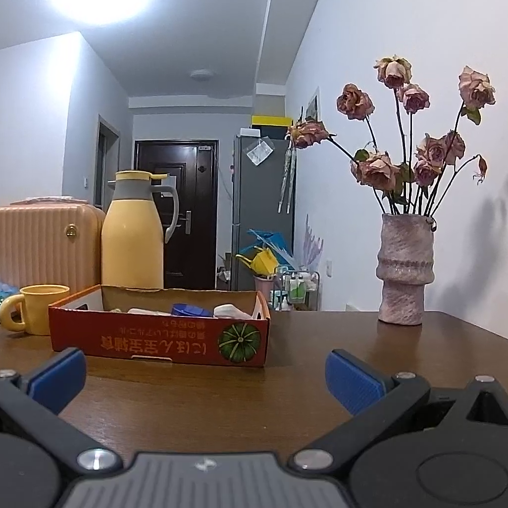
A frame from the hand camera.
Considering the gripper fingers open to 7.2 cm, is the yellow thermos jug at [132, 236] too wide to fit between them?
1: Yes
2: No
1
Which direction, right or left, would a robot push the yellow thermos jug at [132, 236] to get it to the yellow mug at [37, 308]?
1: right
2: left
2
